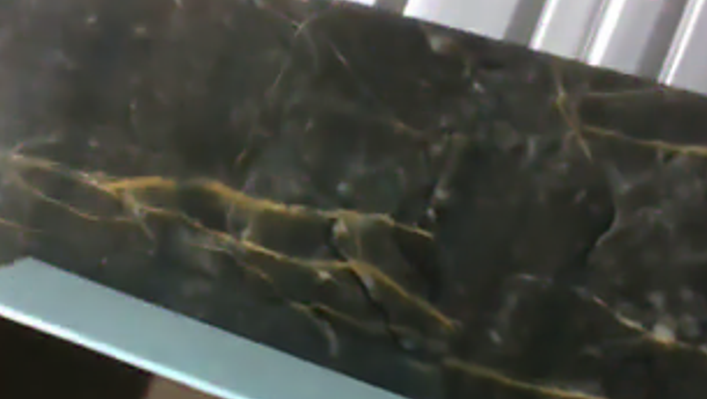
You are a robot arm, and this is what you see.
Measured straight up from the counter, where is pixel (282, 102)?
about 0.0 inches
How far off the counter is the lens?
about 12.9 inches
